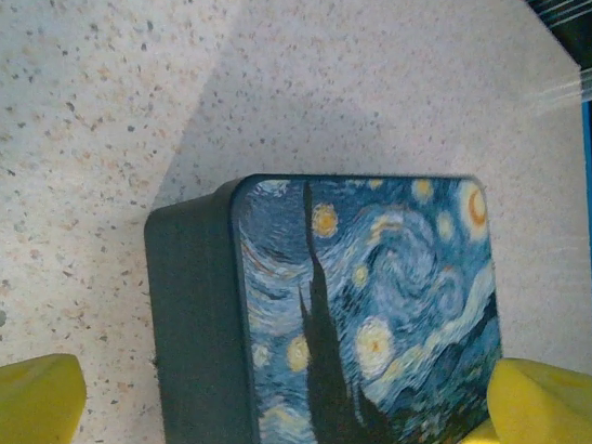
Length of the straight line joining the tin @ (366, 322) and the spot at pixel (478, 421)? [m] Leave out the unit.
=> 0.10
What's the depth to the tin @ (366, 322)? [m] Leave out the unit.
=> 0.17
Where along the depth axis is the spot at pixel (478, 421), counting from the camera? [m] Leave out the unit.
=> 0.22
What is the depth value of the spot at pixel (179, 279)? [m] Leave out the unit.
=> 0.16
